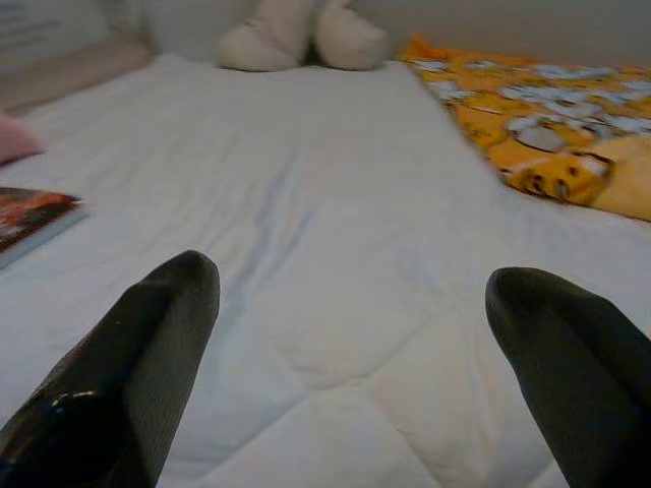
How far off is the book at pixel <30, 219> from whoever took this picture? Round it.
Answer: 41cm
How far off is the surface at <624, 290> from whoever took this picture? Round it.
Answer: 35cm
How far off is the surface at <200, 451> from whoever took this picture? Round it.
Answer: 25cm
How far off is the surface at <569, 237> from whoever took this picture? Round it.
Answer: 42cm
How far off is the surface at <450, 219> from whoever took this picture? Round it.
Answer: 45cm
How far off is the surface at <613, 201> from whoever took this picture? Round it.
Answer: 45cm
